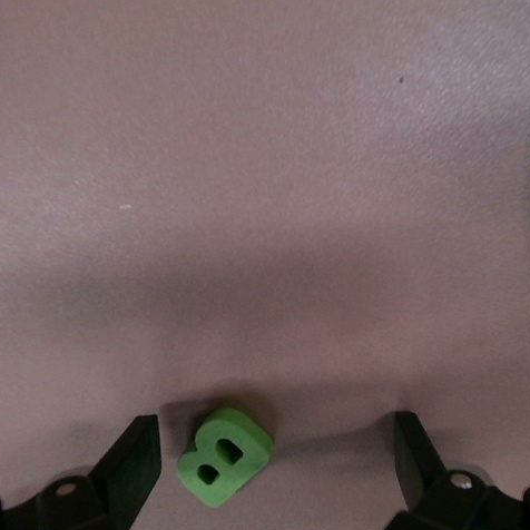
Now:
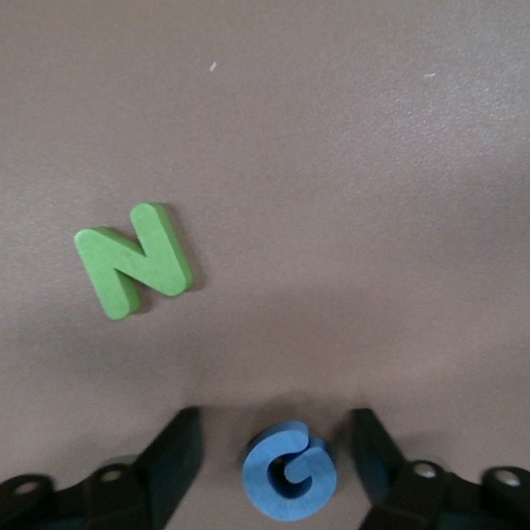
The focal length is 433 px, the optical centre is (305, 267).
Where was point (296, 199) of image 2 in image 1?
[10, 318]
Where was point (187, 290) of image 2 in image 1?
out of view
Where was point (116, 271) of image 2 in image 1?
out of view
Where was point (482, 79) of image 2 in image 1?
[174, 210]
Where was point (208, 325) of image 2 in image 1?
out of view
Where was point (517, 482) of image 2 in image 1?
on the gripper
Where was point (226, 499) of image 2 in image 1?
out of view
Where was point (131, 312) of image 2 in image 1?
out of view
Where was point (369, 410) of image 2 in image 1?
on the gripper
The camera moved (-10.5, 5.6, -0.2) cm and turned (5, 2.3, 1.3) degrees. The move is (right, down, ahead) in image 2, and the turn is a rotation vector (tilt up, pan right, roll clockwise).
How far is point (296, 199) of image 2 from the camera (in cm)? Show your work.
In image 1: (10, 318)
Lens distortion: small
With the camera's turn undone = (10, 318) rotated by (-5, -2.3, -1.3) degrees = (-19, 366)
Parallax in x = -19 - 296 = -315 px
Pixels from centre = -19 - 305 = -324 px
Depth = (focal length * move right - pixels from centre * move ahead) / parallax = (433 * (-10.5) - (-324) * (-0.2)) / (-315) = (-4546.5 - 64.8) / (-315) = -4611.3 / (-315) = 14.6 cm
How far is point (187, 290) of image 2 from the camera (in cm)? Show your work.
In image 1: out of view, so can't triangulate
Depth by eye ~ 14.8 cm
